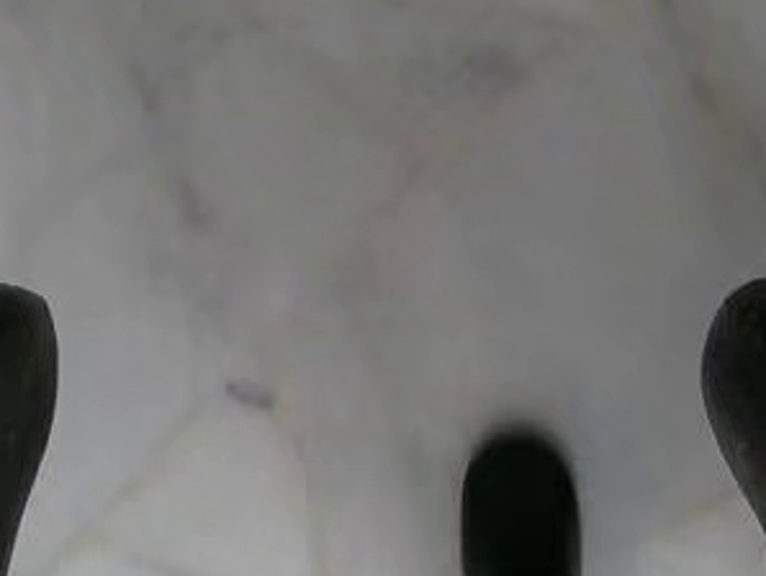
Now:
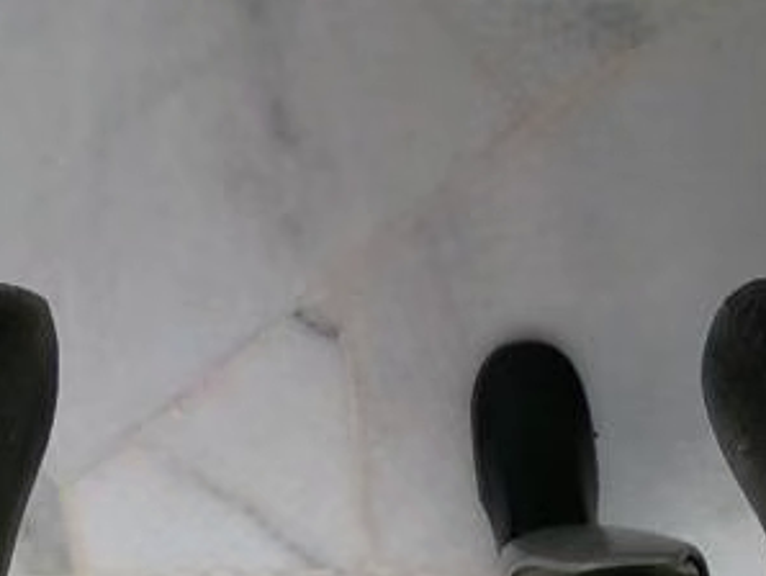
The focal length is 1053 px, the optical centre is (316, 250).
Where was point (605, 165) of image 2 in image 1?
[502, 205]
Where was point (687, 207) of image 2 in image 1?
[586, 233]
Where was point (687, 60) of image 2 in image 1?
[564, 95]
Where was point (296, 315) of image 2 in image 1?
[229, 390]
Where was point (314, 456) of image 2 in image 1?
[265, 526]
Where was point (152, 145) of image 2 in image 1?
[70, 245]
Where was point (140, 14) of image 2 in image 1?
[42, 122]
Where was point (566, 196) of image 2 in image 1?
[470, 239]
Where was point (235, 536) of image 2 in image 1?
out of view
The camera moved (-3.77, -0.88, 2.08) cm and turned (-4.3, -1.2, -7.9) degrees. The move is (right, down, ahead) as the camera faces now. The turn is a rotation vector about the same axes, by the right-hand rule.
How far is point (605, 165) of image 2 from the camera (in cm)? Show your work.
Match in image 1: (502, 205)
Lens distortion: small
Corrected for the turn = (502, 205) rotated by (4.3, 1.2, 7.9) degrees = (536, 153)
Disparity in x = 536 - 605 = -69 px
Pixels from centre = 536 - 316 = 220 px
Depth = (focal length * move right - pixels from centre * move ahead) / disparity = (1053 * (-3.77) - 220 * 2.08) / (-69) = (-3969.81 - 457.6) / (-69) = -4427.41 / (-69) = 64.2 cm
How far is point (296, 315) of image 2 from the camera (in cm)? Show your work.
Match in image 1: (229, 390)
Lens distortion: small
Corrected for the turn = (229, 390) rotated by (4.3, 1.2, 7.9) degrees = (239, 299)
Disparity in x = 239 - 296 = -57 px
Pixels from centre = 239 - 316 = -77 px
Depth = (focal length * move right - pixels from centre * move ahead) / disparity = (1053 * (-3.77) - (-77) * 2.08) / (-57) = (-3969.81 - (-160.16)) / (-57) = -3809.65 / (-57) = 66.8 cm
